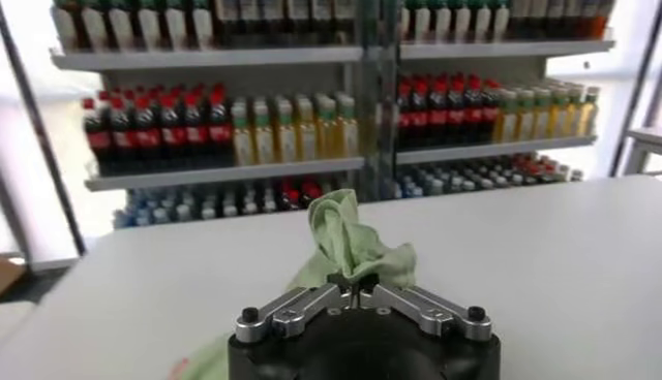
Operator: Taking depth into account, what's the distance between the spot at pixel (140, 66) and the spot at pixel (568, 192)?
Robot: 1.13 metres
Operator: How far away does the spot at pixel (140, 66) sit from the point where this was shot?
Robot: 0.97 metres
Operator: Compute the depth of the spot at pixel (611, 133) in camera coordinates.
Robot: 1.98 metres
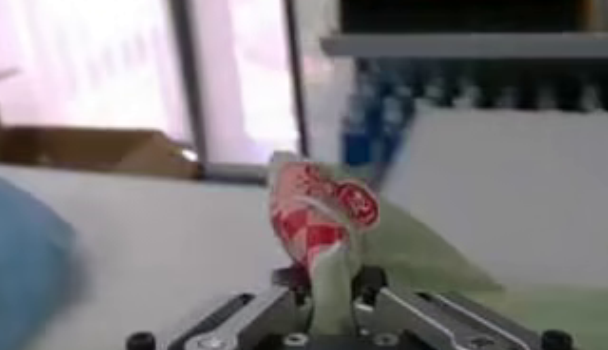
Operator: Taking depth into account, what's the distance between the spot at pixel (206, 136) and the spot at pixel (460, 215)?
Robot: 1.76 metres
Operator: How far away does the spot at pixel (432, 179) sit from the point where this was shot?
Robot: 0.50 metres
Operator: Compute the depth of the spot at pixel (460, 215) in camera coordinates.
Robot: 0.45 metres
